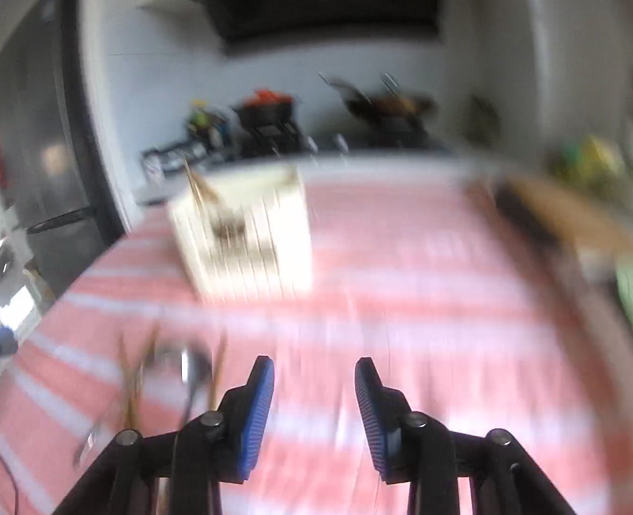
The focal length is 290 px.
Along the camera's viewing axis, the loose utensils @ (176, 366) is 266 millimetres out.
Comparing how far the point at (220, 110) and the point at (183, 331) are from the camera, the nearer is the point at (183, 331).
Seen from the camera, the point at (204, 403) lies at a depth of 226 millimetres.
